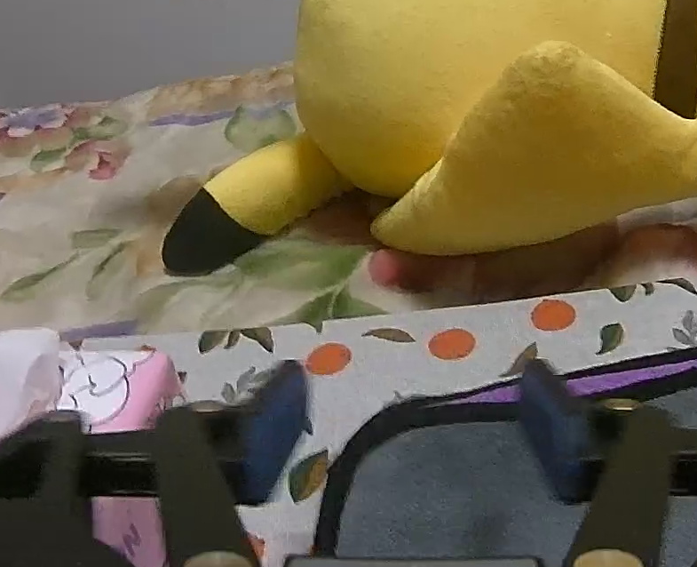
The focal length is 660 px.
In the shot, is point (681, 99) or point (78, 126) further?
point (78, 126)

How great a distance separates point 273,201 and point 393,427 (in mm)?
220

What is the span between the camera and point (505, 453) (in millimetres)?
229

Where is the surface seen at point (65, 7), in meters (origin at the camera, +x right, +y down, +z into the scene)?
(-0.699, -0.639, 1.390)

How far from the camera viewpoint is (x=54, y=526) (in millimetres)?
68

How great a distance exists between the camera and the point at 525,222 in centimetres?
31.5

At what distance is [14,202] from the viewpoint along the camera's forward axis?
537 mm

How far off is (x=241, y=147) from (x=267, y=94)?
112mm

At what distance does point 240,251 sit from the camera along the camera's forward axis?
0.432 meters

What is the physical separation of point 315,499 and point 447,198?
153 millimetres

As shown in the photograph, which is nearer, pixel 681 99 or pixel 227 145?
pixel 681 99

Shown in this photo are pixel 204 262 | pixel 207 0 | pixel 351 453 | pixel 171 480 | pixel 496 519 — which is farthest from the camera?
pixel 207 0

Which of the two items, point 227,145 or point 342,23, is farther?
point 227,145

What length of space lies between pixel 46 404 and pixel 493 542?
0.524 ft

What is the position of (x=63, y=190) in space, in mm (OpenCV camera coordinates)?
(-259, -78, 556)

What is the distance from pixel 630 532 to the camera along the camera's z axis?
6.6cm

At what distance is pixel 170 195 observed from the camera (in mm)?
527

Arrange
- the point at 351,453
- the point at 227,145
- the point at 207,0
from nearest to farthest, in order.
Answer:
the point at 351,453, the point at 227,145, the point at 207,0

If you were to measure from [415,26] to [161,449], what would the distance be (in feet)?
0.913

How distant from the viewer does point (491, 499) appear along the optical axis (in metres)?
0.213

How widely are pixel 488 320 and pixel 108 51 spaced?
1435 millimetres

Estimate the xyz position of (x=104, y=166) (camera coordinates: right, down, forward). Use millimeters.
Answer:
(-232, -105, 588)

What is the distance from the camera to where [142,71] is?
1.483 metres
